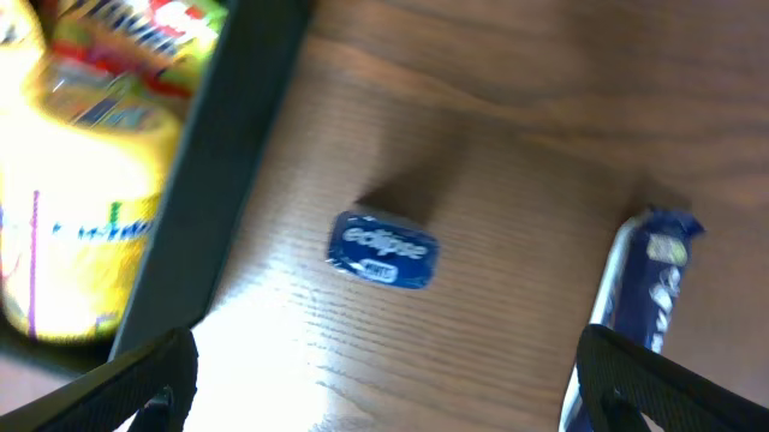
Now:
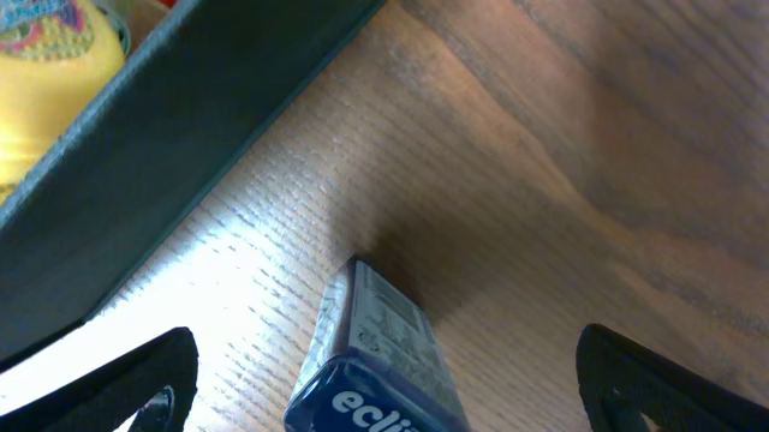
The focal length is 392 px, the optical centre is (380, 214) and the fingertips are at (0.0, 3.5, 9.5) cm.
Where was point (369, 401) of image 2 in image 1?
[366, 229]
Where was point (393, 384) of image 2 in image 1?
[376, 218]
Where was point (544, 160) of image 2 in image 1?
[448, 89]
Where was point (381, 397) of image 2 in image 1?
[371, 224]
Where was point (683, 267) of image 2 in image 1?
[573, 117]
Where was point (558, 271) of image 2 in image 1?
[490, 156]
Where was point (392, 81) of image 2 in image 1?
[328, 83]
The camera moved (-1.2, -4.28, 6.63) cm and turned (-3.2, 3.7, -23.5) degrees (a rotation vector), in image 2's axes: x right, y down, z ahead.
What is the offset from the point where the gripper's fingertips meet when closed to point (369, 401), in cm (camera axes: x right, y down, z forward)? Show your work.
In image 1: (366, 229)
Lens distortion: small
Without the rotation = (366, 229) rotated by (3.2, -3.7, 23.5) degrees = (341, 196)
Disparity in y = 196 - 401 = -205 px
Pixels from centre = 196 - 214 = -18 px
Depth = (focal length · move down - pixels from centre · move ahead) / disparity = (392 · (-4.28) - (-18) · 6.63) / (-205) = (-1677.76 - (-119.34)) / (-205) = -1558.42 / (-205) = 7.6 cm
Right of the camera = (x - centre x) · depth / focal length = (369 - 380) · 7.6 / 392 = -0.2 cm
Down from the camera = (y - centre y) · depth / focal length = (401 - 214) · 7.6 / 392 = 3.6 cm
Offset = (right, down, depth) - fingertips = (-0.2, 3.6, 7.6) - (0.0, 3.5, 9.5) = (-0.2, 0.1, -1.9) cm
Between the fingers? yes
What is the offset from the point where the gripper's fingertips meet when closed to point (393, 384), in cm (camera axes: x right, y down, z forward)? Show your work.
In image 1: (376, 218)
Lens distortion: small
Without the rotation = (376, 218) rotated by (3.2, -3.7, 23.5) degrees = (354, 190)
Disparity in y = 190 - 384 = -194 px
Pixels from centre = 190 - 214 = -24 px
Depth = (focal length · move down - pixels from centre · move ahead) / disparity = (392 · (-4.28) - (-24) · 6.63) / (-194) = (-1677.76 - (-159.12)) / (-194) = -1518.64 / (-194) = 7.8 cm
Right of the camera = (x - centre x) · depth / focal length = (393 - 380) · 7.8 / 392 = 0.3 cm
Down from the camera = (y - centre y) · depth / focal length = (384 - 214) · 7.8 / 392 = 3.4 cm
Offset = (right, down, depth) - fingertips = (0.3, 3.4, 7.8) - (0.0, 3.5, 9.5) = (0.3, -0.1, -1.7) cm
Between the fingers? yes
